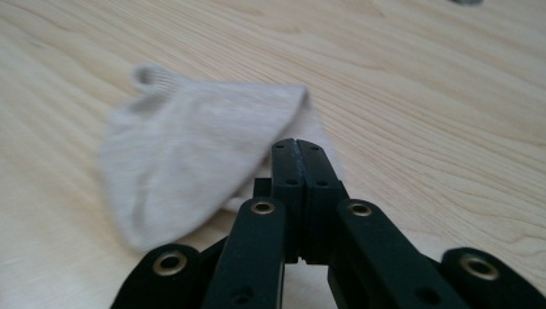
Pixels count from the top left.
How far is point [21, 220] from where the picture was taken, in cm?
11.8 centimetres
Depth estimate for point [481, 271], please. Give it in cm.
5.8 centimetres
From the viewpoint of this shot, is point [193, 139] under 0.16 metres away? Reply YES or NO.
YES
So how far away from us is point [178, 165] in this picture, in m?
0.119 metres
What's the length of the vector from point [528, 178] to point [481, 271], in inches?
5.6 inches
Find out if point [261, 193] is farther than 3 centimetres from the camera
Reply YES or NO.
YES
